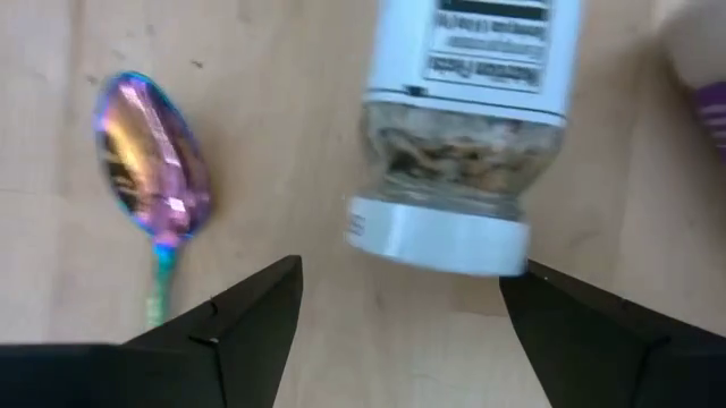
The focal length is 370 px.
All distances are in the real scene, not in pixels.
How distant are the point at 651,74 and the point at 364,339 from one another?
0.397 feet

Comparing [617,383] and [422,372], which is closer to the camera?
[617,383]

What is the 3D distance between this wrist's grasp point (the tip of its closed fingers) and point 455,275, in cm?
2.0

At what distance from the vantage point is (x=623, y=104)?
0.365ft

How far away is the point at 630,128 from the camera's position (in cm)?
11.1

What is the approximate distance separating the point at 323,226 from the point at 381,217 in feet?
0.16

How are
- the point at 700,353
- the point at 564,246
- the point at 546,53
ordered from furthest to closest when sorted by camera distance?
the point at 564,246, the point at 546,53, the point at 700,353

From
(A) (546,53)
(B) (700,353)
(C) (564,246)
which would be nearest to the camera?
(B) (700,353)

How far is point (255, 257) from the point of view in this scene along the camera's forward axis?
12.3 centimetres

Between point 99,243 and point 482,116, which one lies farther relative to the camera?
point 99,243

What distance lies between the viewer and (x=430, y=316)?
0.387 feet

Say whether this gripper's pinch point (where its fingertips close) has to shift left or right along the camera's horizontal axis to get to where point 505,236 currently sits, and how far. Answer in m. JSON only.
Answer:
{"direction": "right", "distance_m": 0.018}

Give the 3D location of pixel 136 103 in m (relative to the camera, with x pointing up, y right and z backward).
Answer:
(0.029, -0.065, -0.104)

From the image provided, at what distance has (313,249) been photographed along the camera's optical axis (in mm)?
121

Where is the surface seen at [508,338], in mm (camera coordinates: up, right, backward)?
(-42, 46, -116)

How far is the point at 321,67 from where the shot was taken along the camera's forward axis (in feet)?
0.39

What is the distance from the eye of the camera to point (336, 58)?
0.392ft

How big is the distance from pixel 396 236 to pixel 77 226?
122mm

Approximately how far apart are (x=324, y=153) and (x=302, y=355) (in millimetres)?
67

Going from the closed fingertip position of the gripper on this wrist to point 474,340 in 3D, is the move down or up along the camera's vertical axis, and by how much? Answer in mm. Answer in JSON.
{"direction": "down", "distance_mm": 24}

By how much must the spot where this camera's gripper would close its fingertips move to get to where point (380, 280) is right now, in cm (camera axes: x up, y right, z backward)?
(-0.5, -0.5, -1.0)

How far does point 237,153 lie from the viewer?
123 mm

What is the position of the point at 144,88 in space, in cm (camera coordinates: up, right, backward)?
(3.3, -6.2, -10.3)

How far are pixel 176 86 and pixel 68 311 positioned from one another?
0.292ft

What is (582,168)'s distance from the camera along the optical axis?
113mm

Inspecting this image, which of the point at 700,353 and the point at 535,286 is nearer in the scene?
the point at 700,353

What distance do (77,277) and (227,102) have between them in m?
0.08
